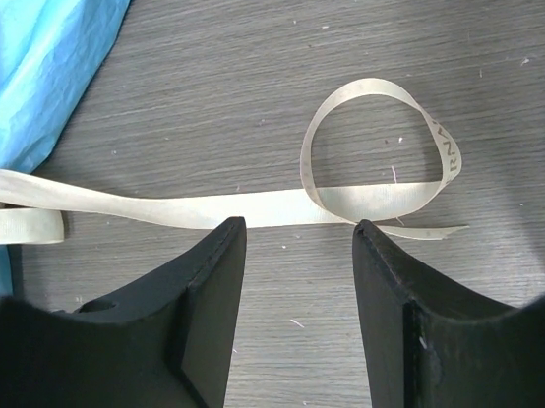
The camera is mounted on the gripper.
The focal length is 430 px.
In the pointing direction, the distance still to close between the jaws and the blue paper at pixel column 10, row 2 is 7.6 inches.
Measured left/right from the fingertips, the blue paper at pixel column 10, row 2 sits 7.7 inches to the left.
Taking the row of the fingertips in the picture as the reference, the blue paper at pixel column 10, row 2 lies above it.
